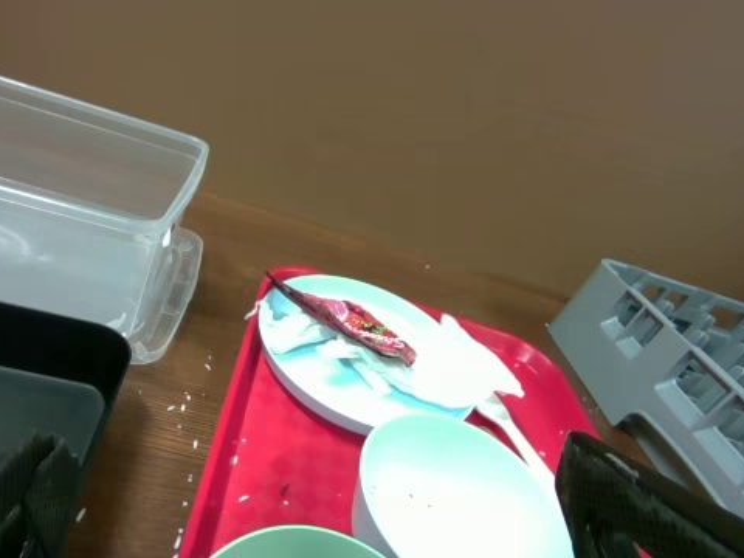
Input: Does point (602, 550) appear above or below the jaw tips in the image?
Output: Below.
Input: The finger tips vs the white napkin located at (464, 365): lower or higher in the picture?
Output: Lower.
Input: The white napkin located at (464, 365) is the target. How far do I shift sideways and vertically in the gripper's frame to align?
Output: 121 millimeters right, 172 millimeters down.
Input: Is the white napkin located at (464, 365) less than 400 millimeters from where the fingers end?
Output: Yes.
